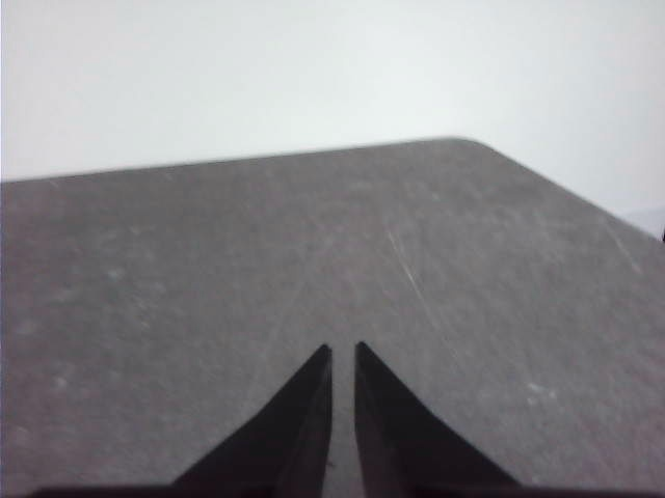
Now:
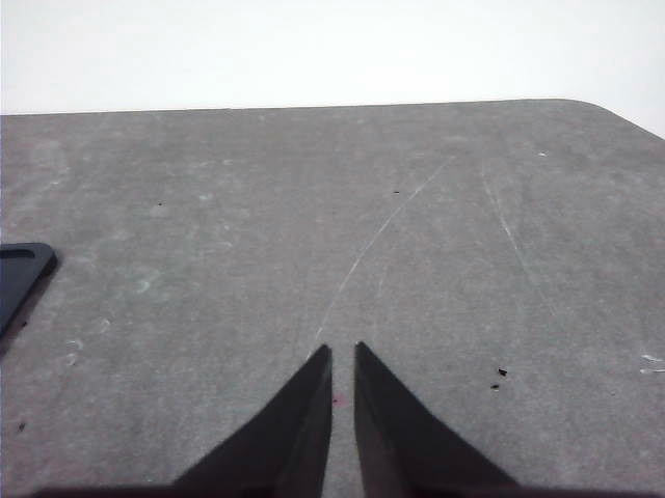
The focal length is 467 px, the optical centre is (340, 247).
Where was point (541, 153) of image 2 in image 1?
[435, 194]
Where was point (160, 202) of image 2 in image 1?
[68, 284]
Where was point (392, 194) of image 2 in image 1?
[305, 250]
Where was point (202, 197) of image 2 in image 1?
[112, 274]
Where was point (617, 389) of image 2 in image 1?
[511, 423]
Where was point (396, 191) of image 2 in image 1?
[308, 247]
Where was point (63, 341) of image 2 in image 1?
out of view
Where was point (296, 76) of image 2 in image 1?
[200, 133]
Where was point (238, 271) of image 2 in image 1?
[158, 353]
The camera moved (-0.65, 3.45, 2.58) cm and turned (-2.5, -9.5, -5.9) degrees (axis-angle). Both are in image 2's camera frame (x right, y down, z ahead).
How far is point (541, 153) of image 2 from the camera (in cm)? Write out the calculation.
Same point in image 1: (435, 194)
Lens distortion: small
With the camera's turn undone = (435, 194) rotated by (2.5, 9.5, 5.9) degrees = (526, 185)
Parallax in y = 185 − 153 = 32 px
Pixels from centre = 185 − 247 = -62 px
Depth = (focal length × move down − pixels from centre × move ahead) / parallax = (467 × 3.45 − (-62) × 2.58) / 32 = (1611.15 − (-159.96)) / 32 = 1771.11 / 32 = 55.3 cm
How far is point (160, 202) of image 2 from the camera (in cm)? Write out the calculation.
Same point in image 1: (68, 284)
Lens distortion: small
With the camera's turn undone = (68, 284) rotated by (2.5, 9.5, 5.9) degrees = (162, 239)
Parallax in y = 239 − 202 = 37 px
Pixels from centre = 239 − 247 = -8 px
Depth = (focal length × move down − pixels from centre × move ahead) / parallax = (467 × 3.45 − (-8) × 2.58) / 37 = (1611.15 − (-20.64)) / 37 = 1631.79 / 37 = 44.1 cm
